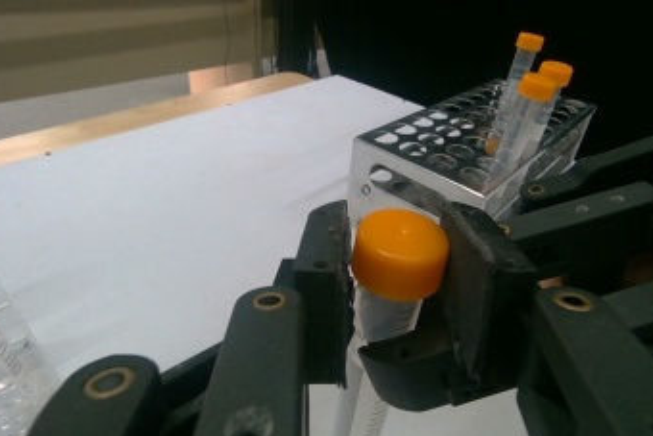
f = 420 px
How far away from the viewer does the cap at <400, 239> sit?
0.096 m.
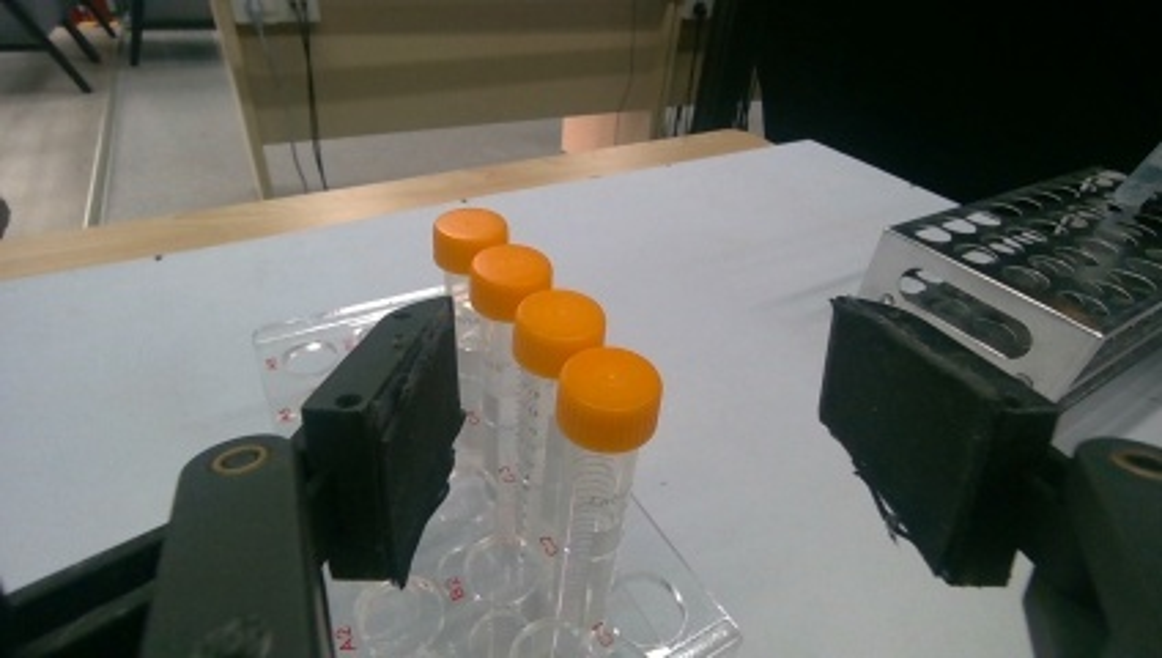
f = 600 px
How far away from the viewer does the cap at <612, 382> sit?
0.117 m.
